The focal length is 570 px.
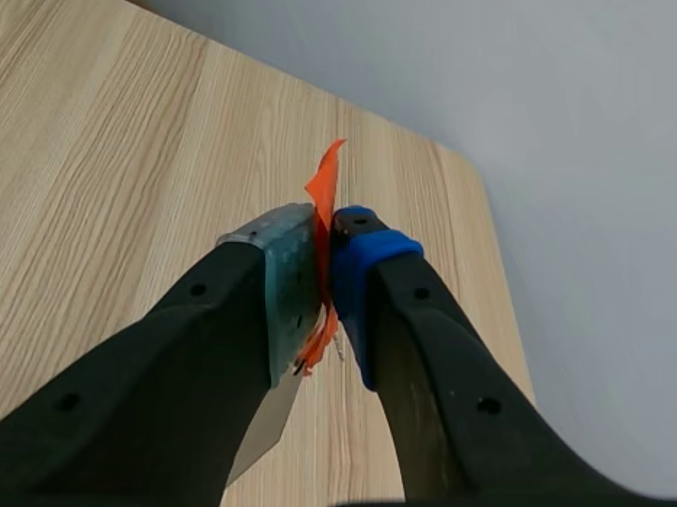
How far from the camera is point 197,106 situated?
57.6 centimetres

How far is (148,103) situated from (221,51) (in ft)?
0.470

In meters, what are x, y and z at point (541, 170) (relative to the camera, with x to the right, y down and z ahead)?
(0.269, -0.111, 0.731)

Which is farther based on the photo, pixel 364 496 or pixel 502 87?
pixel 502 87

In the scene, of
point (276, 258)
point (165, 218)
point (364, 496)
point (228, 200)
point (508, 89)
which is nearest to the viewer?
point (276, 258)

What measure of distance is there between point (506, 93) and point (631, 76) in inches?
5.91

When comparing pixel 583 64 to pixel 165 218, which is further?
pixel 583 64

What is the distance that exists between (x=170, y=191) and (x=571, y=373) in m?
0.653

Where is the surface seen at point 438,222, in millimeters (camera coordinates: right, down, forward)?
(118, -37, 664)

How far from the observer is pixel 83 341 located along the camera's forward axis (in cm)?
39.2

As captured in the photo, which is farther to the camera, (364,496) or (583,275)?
(583,275)

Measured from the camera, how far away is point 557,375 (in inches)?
34.04

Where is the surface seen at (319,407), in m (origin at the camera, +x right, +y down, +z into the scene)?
(-0.014, 0.119, 0.449)

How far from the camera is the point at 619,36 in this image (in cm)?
60.8

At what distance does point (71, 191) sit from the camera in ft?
1.486

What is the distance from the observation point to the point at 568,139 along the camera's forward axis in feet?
2.275

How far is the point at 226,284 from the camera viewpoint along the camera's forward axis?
0.092 m

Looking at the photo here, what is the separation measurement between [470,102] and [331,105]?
0.191 meters

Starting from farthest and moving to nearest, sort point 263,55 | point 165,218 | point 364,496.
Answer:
1. point 263,55
2. point 165,218
3. point 364,496

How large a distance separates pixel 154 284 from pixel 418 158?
15.61 inches

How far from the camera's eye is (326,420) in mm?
445

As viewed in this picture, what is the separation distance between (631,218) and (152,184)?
22.40 inches

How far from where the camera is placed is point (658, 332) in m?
0.745
